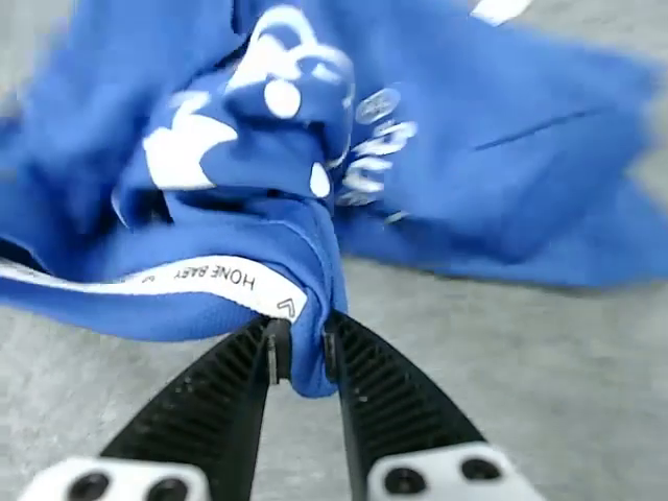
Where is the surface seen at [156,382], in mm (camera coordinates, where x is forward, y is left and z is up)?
(200, 70, -58)

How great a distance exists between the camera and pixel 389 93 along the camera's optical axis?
0.168m

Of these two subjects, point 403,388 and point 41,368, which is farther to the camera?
point 41,368

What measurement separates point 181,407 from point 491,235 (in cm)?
12.2

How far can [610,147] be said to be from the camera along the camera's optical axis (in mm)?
161

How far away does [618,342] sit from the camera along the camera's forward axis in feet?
0.640

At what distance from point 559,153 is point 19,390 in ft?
0.760

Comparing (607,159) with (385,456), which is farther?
(607,159)

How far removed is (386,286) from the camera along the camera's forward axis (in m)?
0.196

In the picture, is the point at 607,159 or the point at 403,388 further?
the point at 607,159

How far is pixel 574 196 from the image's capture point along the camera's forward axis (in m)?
0.167

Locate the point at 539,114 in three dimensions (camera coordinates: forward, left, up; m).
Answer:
(0.159, -0.072, 0.043)

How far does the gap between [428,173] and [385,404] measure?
0.093m

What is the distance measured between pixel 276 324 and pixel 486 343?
0.113 meters

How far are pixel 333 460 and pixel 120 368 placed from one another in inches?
3.82

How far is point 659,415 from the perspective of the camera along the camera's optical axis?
197 millimetres

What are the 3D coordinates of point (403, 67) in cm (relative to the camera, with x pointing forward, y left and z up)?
(16.9, -2.9, 6.3)

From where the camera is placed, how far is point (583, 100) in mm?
157

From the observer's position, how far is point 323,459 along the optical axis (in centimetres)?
19.9

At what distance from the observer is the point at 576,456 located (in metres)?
0.198

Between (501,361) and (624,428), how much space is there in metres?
0.059
